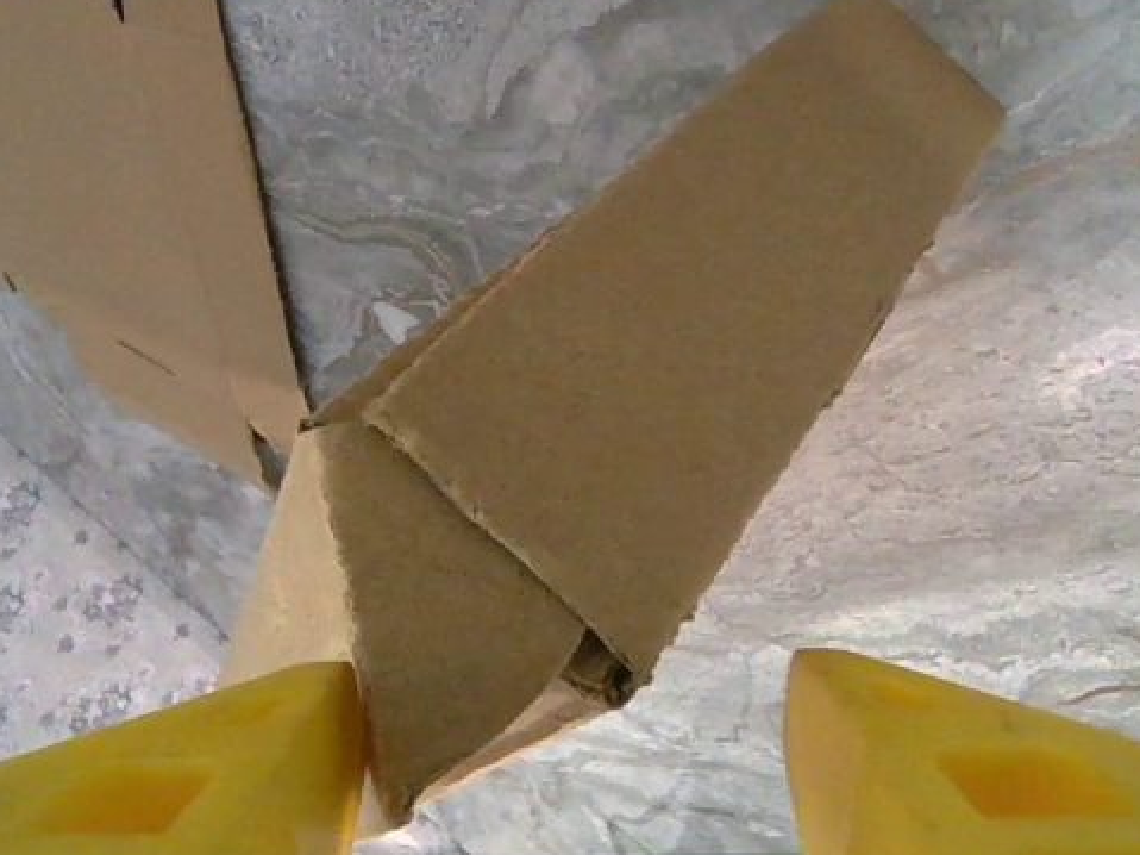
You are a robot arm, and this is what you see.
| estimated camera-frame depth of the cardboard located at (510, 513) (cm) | 9.8 |
